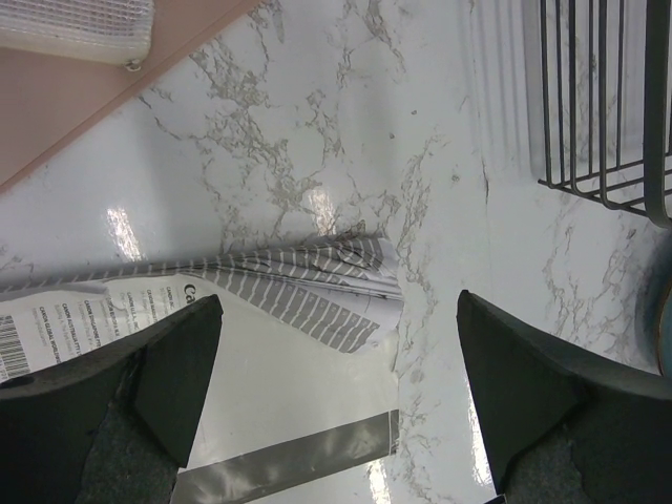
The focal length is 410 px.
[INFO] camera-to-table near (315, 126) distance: 259 millimeters
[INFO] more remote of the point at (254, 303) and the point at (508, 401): the point at (254, 303)
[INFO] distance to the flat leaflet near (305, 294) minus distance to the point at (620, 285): -139 millimeters
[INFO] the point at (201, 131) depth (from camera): 237 millimeters
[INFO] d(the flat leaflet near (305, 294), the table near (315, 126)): 105 millimeters
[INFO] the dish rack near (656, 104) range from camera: 198 millimeters
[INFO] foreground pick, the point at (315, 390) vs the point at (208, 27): the point at (208, 27)
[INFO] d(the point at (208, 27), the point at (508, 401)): 233 millimeters
